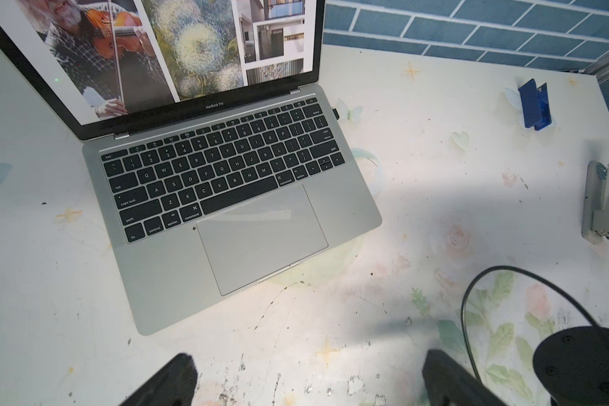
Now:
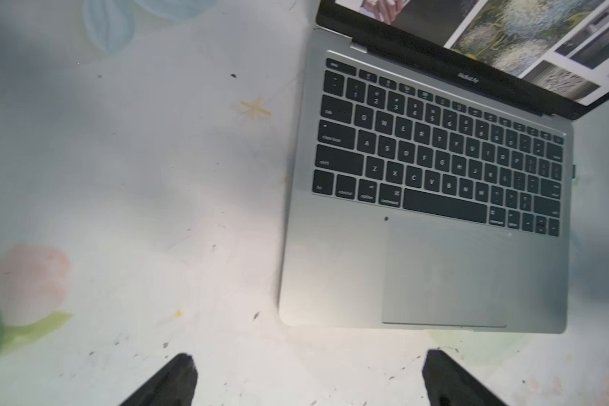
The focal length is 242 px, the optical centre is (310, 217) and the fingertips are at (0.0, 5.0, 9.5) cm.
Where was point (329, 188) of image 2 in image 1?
[141, 233]
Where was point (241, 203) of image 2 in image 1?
[83, 277]
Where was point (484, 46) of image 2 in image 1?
[200, 87]
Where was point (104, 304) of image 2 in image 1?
[15, 392]
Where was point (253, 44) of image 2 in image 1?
[48, 177]
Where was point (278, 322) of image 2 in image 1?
[146, 337]
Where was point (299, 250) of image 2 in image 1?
[135, 283]
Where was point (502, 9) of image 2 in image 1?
[183, 67]
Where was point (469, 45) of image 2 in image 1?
[190, 92]
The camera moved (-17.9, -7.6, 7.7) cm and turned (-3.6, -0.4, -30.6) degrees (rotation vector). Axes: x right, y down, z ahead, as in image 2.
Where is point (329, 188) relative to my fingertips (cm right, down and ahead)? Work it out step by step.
Same point in image 1: (141, 233)
Lens distortion: small
Corrected for the turn = (141, 233) rotated by (3.6, 0.4, 30.6) degrees = (161, 130)
Shift in x = 161 - 329 = -168 px
Pixels from centre = 161 - 310 = -149 px
Depth = (focal length × move right - pixels from centre × move ahead) / shift = (242 × (-17.9) - (-149) × 7.7) / (-168) = (-4331.8 - (-1147.3)) / (-168) = -3184.5 / (-168) = 19.0 cm
Right of the camera ≈ 1.5 cm
Down from the camera ≈ -2.1 cm
From the fingertips = (right, down, depth) - fingertips = (1.5, -2.1, 19.0) - (0.0, 5.0, 9.5) = (1.5, -7.1, 9.5) cm
Between the fingers? no
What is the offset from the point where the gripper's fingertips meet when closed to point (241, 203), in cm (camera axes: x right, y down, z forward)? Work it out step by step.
Same point in image 1: (83, 277)
Lens distortion: small
Corrected for the turn = (83, 277) rotated by (3.6, 0.4, 30.6) degrees = (91, 139)
Shift in x = 91 - 241 = -150 px
Pixels from centre = 91 - 310 = -219 px
Depth = (focal length × move right - pixels from centre × move ahead) / shift = (242 × (-17.9) - (-219) × 7.7) / (-150) = (-4331.8 - (-1686.3)) / (-150) = -2645.5 / (-150) = 17.6 cm
Right of the camera = (x - centre x) × depth / focal length = (241 - 310) × 17.6 / 242 = -5.0 cm
Down from the camera = (y - centre y) × depth / focal length = (203 - 217) × 17.6 / 242 = -1.0 cm
From the fingertips = (right, down, depth) - fingertips = (-5.0, -1.0, 17.6) - (0.0, 5.0, 9.5) = (-5.0, -6.0, 8.1) cm
Between the fingers? no
